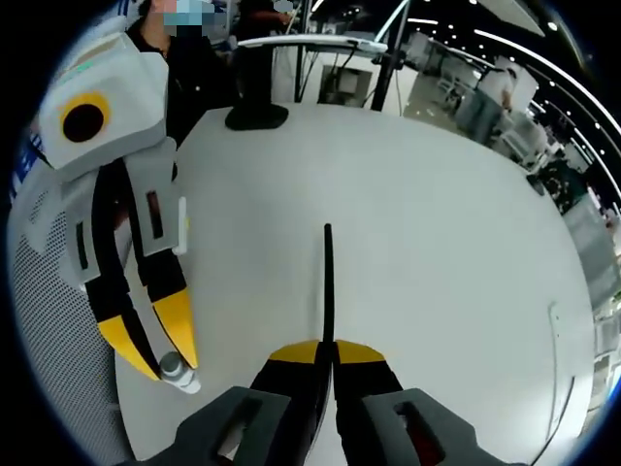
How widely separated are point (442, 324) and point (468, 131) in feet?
11.379

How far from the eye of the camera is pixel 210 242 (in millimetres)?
164

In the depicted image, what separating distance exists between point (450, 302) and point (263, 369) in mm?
171

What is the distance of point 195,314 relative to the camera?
0.131 m

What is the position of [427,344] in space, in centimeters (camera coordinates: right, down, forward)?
(8.9, 8.5, 13.8)

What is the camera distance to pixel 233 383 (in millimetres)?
109

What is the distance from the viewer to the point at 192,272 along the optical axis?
14.8 centimetres

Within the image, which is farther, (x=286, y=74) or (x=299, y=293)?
(x=286, y=74)

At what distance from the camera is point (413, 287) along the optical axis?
16.4 cm

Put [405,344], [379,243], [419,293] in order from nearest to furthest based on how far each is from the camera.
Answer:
[405,344] → [419,293] → [379,243]

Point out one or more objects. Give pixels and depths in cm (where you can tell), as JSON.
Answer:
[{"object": "cable", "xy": [329, 277]}, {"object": "gland", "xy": [179, 371], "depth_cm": 7.9}]

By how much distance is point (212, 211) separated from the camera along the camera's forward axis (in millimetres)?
181

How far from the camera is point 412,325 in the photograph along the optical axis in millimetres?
146

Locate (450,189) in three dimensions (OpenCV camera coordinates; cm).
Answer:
(18.9, -7.5, 24.7)

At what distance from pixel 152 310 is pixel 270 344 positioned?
0.353ft

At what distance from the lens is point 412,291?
0.530 ft

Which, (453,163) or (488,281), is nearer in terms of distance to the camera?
(488,281)

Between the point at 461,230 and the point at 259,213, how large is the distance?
9.08 inches
